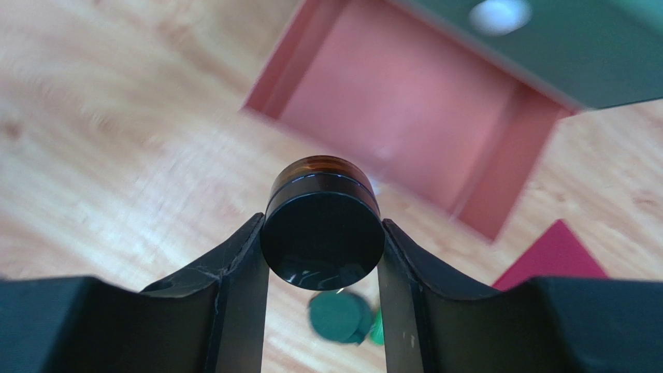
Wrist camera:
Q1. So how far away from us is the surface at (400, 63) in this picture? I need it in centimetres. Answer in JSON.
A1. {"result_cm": 33.7}

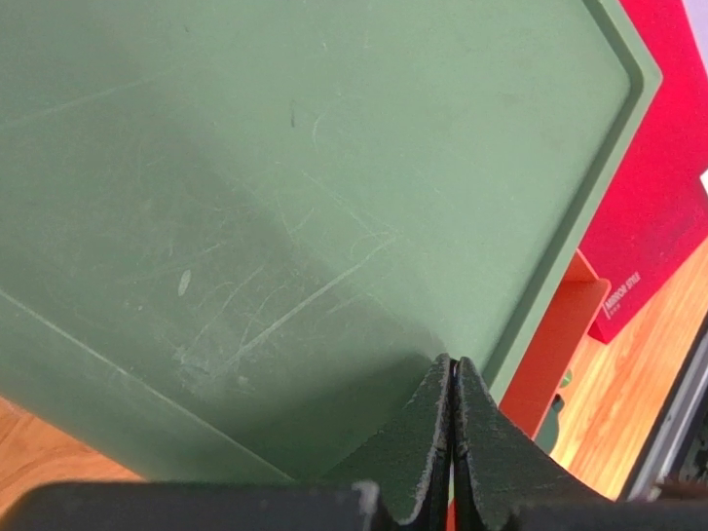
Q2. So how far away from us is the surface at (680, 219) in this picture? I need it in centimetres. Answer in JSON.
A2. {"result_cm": 56.0}

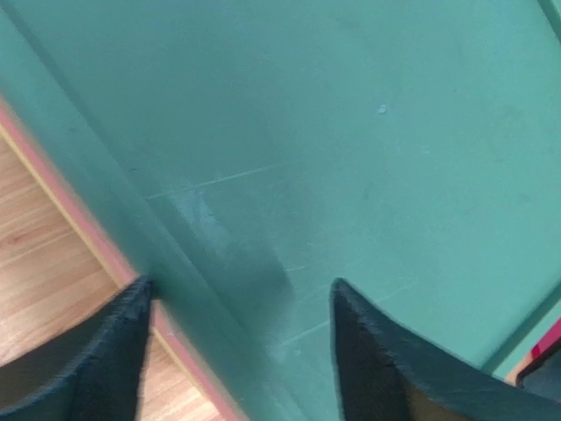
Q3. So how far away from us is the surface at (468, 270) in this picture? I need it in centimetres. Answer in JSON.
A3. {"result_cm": 19.2}

